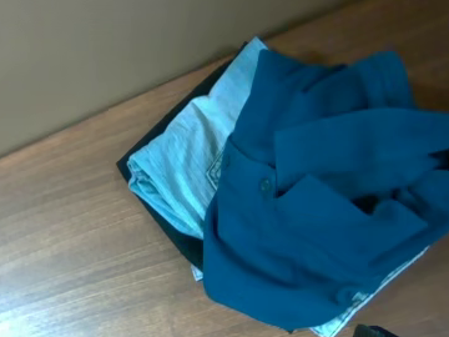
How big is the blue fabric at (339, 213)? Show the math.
True size ≈ 24.9 cm
Edge pixels: (296, 327), (399, 58)
Size in the image = √((399 − 296)² + (327 − 58)²) = 288 px
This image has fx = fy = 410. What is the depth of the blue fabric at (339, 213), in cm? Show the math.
Depth = focal length × true size / size in the image = 410 × 24.9 / 288 = 35.4 cm
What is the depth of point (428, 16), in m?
0.49
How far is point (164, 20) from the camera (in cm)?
46.7
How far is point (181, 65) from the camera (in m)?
0.55
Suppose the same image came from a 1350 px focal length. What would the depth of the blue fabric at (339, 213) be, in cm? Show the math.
Depth = focal length × true size / size in the image = 1350 × 24.9 / 288 = 116.7 cm
